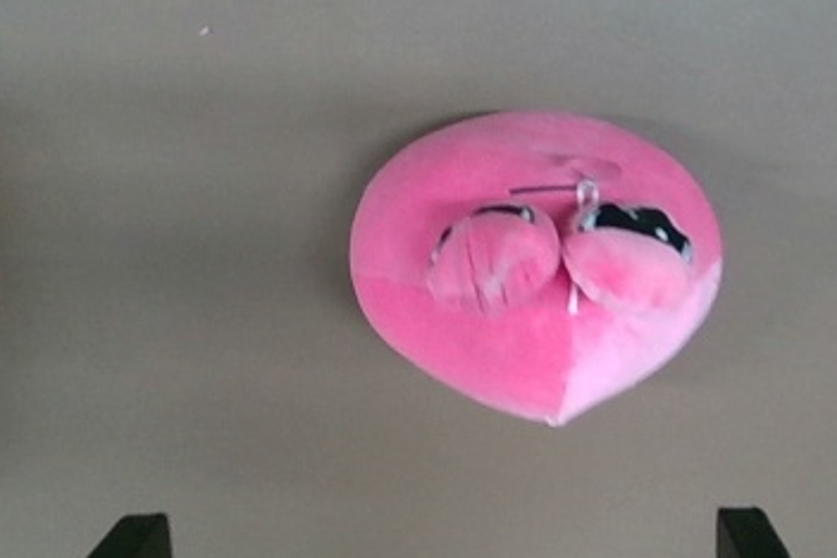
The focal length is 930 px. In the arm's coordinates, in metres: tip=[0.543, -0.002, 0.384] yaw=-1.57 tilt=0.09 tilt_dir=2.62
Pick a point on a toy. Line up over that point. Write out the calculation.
Toy: pixel (535, 268)
Where the gripper would land: (495, 249)
Gap right in the image ≈ 0.015 m
Gap up in the image ≈ -0.010 m
Image right, in the arm's axes = (cos(yaw), sin(yaw)) = (cos(-1.57), sin(-1.57)) = (0.001, -1.000)
Image up, in the arm's axes = (-sin(yaw), cos(yaw)) = (1.000, 0.001)
Move = gap right × image right + gap up × image up = 0.015 × (0.001, -1.000) + (-0.010) × (1.000, 0.001) = (-0.010, -0.015) m
New position = tip + move = (0.543, -0.002) + (-0.010, -0.015) = (0.533, -0.017) m
Length of the move = √((-0.010)² + (-0.015)²) = 0.018 m
Already lined up (within 0.02 m)? 0.018 < 0.02, so yes
